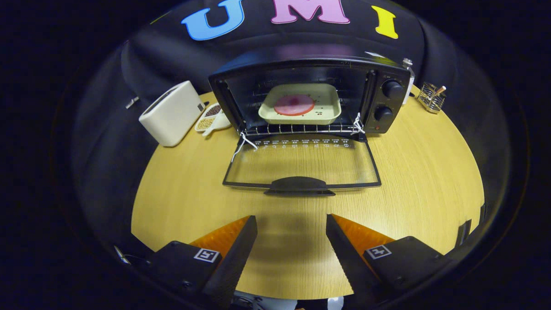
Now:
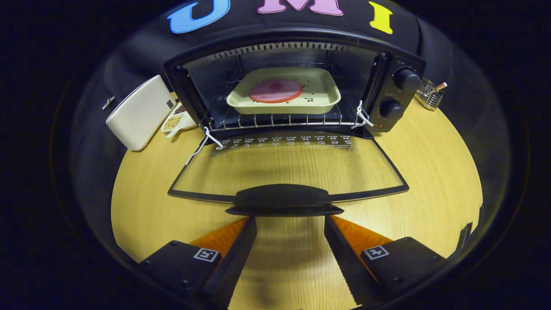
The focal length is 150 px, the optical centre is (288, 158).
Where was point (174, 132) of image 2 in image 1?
[208, 131]
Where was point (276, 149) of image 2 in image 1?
[295, 150]
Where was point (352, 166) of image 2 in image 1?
[349, 164]
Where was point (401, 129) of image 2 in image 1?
[400, 131]
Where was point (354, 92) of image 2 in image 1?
[355, 104]
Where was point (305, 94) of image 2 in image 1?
[316, 108]
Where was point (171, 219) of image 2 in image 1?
[206, 203]
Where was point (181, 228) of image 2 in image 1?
[214, 210]
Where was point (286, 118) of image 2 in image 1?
[302, 127]
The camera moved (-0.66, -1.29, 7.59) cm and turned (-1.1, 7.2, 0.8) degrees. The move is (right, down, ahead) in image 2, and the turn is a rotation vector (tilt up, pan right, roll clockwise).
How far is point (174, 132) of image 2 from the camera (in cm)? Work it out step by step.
In image 1: (208, 131)
Lens distortion: too large to triangulate
Estimated depth ~ 28.6 cm
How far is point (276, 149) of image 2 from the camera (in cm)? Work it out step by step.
In image 1: (295, 150)
Lens distortion: small
Without the rotation = (295, 150) rotated by (1.1, -7.2, -0.8) degrees = (276, 147)
Parallax in y = 147 - 149 = -2 px, too small to triangulate
Estimated depth ~ 24.1 cm
